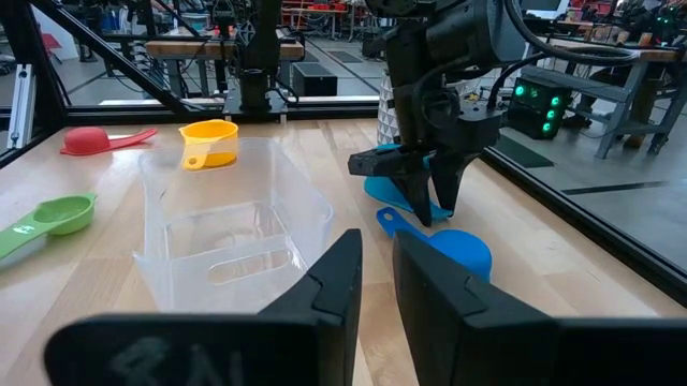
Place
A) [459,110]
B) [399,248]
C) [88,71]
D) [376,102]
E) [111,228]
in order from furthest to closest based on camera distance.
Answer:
1. [88,71]
2. [376,102]
3. [111,228]
4. [459,110]
5. [399,248]

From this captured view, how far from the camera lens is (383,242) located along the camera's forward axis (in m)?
0.360

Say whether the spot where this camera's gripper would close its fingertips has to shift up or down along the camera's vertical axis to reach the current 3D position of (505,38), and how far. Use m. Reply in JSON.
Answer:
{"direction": "up", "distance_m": 0.150}

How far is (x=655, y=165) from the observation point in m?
2.703

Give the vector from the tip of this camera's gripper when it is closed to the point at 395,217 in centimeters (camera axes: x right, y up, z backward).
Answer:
(4.9, -1.0, -28.1)

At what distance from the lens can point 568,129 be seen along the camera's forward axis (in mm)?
3436

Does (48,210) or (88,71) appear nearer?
(48,210)

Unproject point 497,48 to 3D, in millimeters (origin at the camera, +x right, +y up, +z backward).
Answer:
(130, 120, -289)

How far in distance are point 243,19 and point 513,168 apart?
1.707 ft

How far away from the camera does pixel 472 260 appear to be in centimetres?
29.8

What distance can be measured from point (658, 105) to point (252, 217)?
4.133 m

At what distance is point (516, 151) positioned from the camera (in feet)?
9.366

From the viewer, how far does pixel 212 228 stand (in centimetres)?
37.1

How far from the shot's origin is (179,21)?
182.8 centimetres

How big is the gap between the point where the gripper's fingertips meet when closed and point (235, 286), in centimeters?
21.8

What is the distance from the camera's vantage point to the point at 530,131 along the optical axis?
3273 millimetres

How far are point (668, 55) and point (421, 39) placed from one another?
3.216 metres

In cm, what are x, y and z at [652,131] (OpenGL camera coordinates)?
(257.3, 50.4, -284.9)

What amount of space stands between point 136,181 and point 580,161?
3.157 metres

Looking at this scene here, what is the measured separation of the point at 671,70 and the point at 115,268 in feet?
12.348

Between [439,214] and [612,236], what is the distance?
17.6 cm

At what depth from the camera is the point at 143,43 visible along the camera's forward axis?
1.729 m

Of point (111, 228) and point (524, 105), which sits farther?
point (524, 105)

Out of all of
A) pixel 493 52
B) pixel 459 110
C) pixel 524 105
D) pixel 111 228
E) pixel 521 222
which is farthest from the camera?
pixel 524 105

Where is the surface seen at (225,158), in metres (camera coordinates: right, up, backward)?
(-0.146, 0.042, -0.432)

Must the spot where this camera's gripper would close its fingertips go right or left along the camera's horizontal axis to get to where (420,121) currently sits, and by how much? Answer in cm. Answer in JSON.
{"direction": "right", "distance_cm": 6.6}

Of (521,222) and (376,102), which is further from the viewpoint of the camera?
(376,102)
